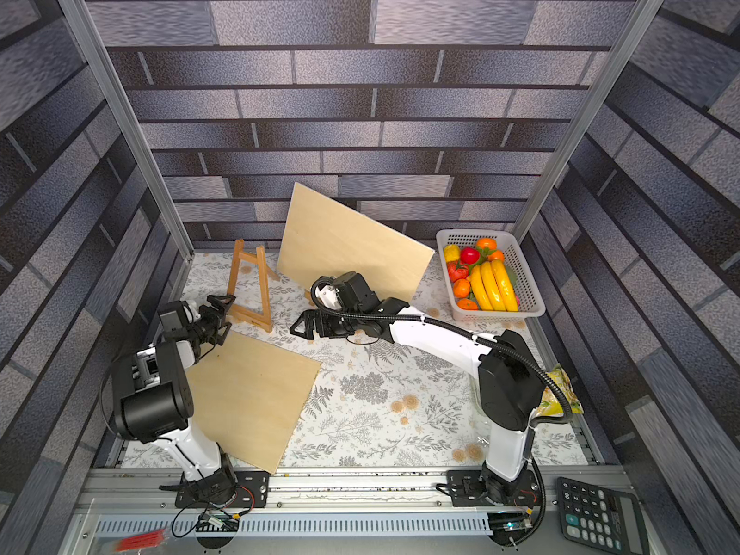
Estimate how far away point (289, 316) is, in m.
1.060
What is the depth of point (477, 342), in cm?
52.3
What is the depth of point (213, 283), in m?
1.144
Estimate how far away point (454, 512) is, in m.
0.734
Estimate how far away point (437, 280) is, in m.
1.154
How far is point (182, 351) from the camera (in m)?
0.670
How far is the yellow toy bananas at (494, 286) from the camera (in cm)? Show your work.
Endpoints: (488, 261), (499, 311)
Real size: about 15.5 cm
Size in pixels = sqrt((499 - 488)^2 + (311 - 261)^2) = 51 px
Focal length: about 340 px
Distance = focal length * real size / size in pixels = 340 * 15.5 / 51 = 103.3 cm
